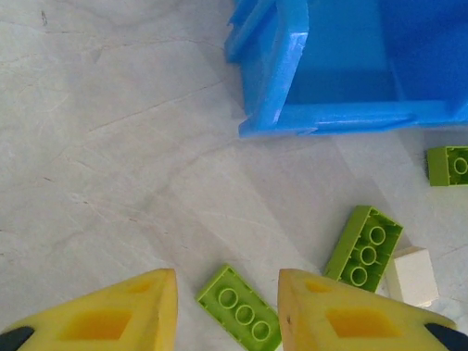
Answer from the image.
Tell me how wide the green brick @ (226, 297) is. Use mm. 30 mm
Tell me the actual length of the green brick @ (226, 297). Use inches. 2.5 in
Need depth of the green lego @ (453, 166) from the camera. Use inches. 11.1 in
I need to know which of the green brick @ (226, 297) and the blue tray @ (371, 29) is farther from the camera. the blue tray
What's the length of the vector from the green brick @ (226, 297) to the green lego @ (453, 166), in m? 0.202 m
